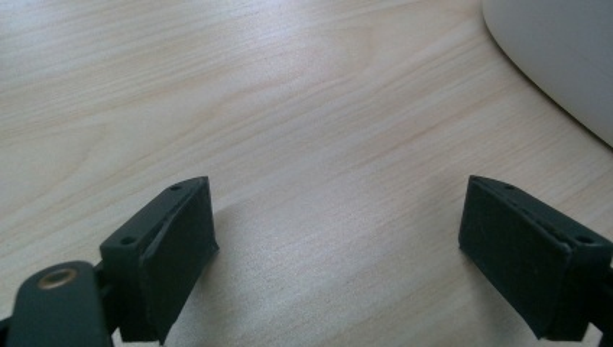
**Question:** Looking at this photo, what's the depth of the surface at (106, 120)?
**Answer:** roughly 14.7 centimetres

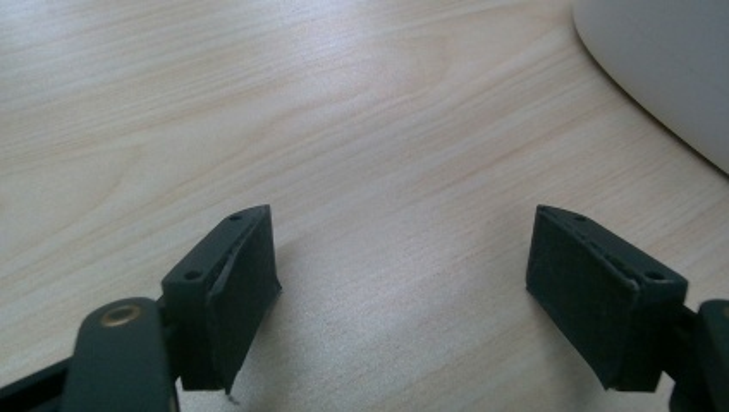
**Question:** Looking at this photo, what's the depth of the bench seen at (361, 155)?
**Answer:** roughly 15.0 centimetres

